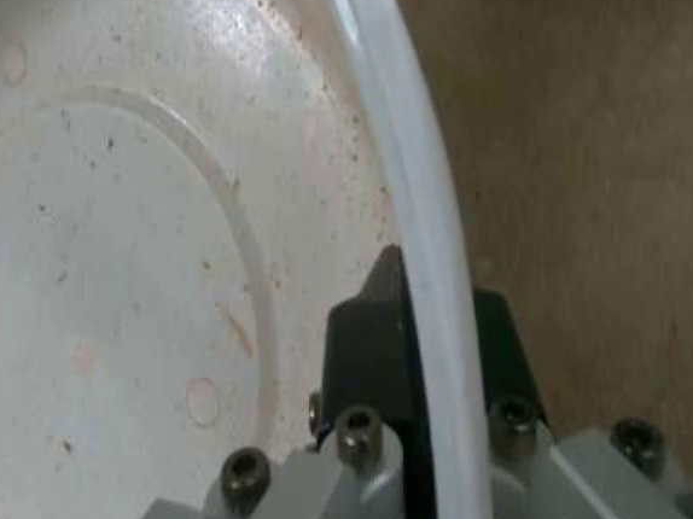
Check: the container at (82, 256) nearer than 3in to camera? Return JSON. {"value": false}
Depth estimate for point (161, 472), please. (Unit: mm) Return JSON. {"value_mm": 178}
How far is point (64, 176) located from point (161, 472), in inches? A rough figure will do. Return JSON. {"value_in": 3}
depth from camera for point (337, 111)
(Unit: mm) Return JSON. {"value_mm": 164}
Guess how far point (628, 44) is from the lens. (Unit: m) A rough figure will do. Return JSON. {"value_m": 0.59}
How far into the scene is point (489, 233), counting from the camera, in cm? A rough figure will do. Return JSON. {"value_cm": 65}
